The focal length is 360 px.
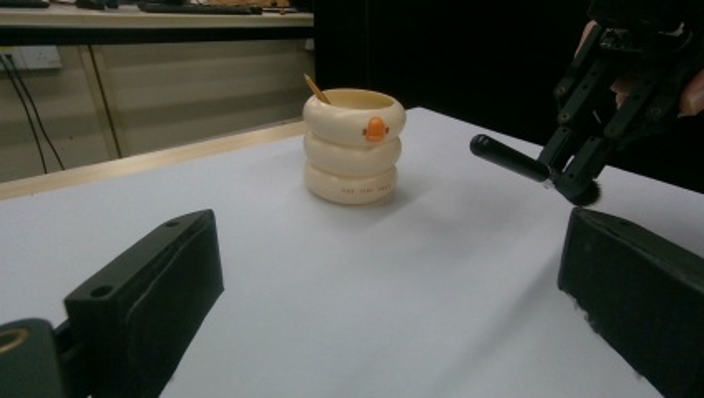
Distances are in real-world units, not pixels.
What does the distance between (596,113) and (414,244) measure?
0.17 m

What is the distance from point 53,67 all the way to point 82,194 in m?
1.13

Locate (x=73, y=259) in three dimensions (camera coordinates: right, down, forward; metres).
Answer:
(-0.214, 0.046, 0.274)

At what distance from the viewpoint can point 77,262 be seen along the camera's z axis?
0.27 m

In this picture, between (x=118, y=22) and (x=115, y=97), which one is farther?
(x=115, y=97)

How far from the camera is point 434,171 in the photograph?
1.506 feet

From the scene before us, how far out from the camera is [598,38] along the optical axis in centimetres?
24.2

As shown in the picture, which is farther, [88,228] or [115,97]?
[115,97]

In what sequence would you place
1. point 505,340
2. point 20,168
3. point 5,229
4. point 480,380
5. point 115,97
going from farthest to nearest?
point 115,97 → point 20,168 → point 5,229 → point 505,340 → point 480,380

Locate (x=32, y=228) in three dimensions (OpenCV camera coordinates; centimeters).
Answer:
(-27.1, 2.4, 30.3)

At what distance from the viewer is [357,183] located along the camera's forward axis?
35.4cm

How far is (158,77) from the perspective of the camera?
139.2 cm

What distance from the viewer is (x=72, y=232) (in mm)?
301

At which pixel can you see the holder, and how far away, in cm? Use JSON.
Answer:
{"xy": [352, 148], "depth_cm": 33.9}

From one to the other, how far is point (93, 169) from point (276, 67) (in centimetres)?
141.8

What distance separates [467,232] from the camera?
343 mm

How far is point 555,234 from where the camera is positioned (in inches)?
13.81

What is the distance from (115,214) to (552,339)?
0.37 metres
